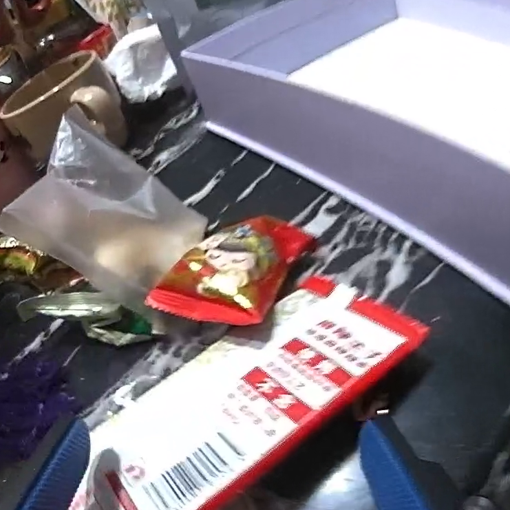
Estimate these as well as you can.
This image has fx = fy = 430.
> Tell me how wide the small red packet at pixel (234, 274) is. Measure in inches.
It's about 1.5 inches across.
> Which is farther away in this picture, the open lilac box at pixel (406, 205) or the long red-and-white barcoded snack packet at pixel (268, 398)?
The open lilac box is deeper.
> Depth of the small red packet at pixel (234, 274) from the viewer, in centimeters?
15.1 centimeters, roughly.
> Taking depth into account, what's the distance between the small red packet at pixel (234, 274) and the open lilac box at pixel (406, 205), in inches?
About 3.2 inches apart.
